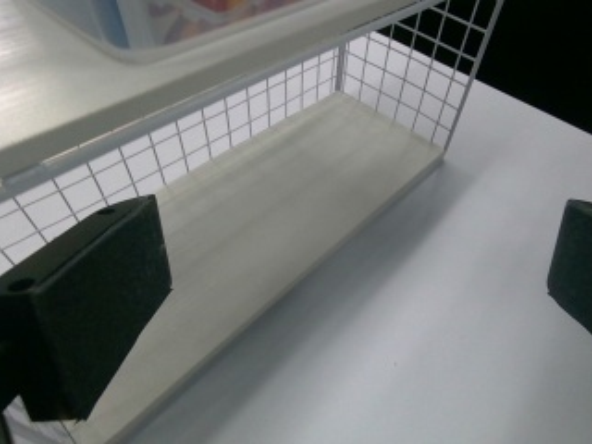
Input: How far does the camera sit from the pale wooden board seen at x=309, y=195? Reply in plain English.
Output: I'd estimate 36.7 cm.
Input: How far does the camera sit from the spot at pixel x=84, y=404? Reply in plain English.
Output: I'd estimate 6.9 cm.
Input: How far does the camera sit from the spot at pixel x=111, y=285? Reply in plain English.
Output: I'd estimate 7.7 cm.
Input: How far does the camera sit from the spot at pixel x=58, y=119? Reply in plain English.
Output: I'd estimate 12.7 cm.
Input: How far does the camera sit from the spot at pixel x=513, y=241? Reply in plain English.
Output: I'd estimate 35.6 cm.
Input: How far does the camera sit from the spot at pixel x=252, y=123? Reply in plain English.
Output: I'd estimate 44.3 cm.
